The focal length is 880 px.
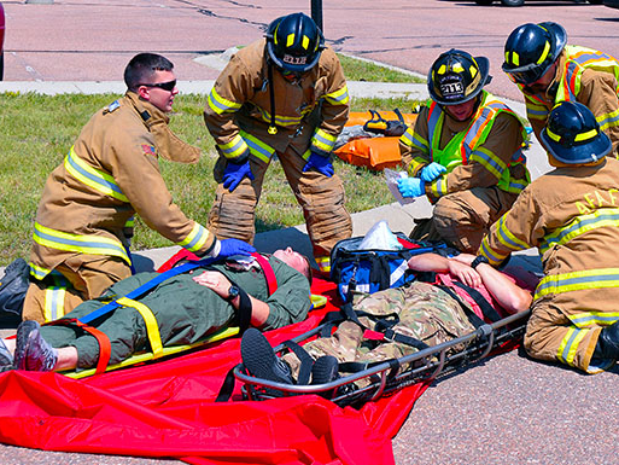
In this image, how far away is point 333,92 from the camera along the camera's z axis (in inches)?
228

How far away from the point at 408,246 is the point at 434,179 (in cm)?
54

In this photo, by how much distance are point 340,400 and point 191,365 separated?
3.18 feet

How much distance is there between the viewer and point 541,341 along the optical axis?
4501mm

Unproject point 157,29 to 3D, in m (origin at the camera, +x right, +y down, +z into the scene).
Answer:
(-3.09, -4.12, 17.90)

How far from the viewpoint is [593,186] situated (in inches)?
176

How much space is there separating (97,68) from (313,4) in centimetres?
395

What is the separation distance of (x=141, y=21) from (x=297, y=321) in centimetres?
1577

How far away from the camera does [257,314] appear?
4.78m

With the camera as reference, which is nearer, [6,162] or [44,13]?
[6,162]

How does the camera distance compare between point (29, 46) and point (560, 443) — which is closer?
point (560, 443)

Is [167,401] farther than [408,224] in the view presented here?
No

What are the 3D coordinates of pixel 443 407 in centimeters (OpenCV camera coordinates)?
(62, 81, 407)

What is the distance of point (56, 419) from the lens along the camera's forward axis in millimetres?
3732

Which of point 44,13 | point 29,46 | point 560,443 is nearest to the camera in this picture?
point 560,443

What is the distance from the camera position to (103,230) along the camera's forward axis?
4926 mm

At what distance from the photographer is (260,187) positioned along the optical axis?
5990 millimetres

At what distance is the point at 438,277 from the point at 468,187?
979 millimetres

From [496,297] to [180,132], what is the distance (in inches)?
208

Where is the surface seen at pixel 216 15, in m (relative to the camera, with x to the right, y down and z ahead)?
(-2.25, -5.27, 21.31)

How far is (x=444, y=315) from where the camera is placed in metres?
4.40

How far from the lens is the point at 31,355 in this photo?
3.90 meters

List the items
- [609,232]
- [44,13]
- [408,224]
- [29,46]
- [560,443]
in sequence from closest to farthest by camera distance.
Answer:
[560,443] → [609,232] → [408,224] → [29,46] → [44,13]
